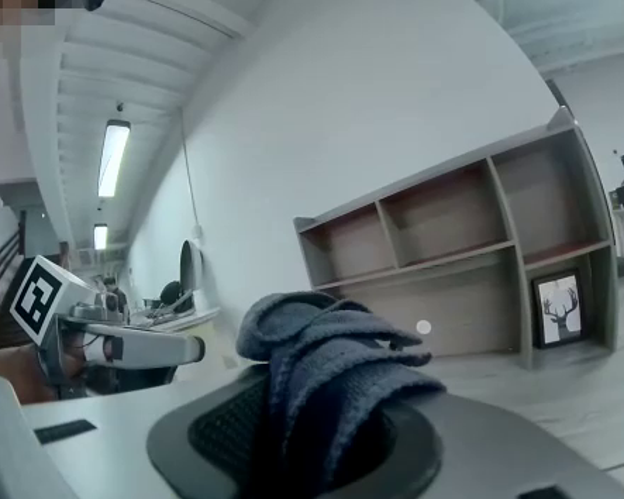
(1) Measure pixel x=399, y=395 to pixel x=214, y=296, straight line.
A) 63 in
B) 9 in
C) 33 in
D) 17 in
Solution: A) 63 in
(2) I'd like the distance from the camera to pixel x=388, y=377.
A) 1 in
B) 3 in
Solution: B) 3 in
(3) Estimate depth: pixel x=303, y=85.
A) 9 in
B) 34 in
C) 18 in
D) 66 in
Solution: B) 34 in
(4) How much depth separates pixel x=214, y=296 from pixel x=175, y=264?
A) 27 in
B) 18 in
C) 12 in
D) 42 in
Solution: B) 18 in
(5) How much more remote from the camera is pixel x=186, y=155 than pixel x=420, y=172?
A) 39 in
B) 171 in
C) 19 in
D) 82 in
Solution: A) 39 in
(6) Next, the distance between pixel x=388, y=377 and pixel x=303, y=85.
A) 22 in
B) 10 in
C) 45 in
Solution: C) 45 in
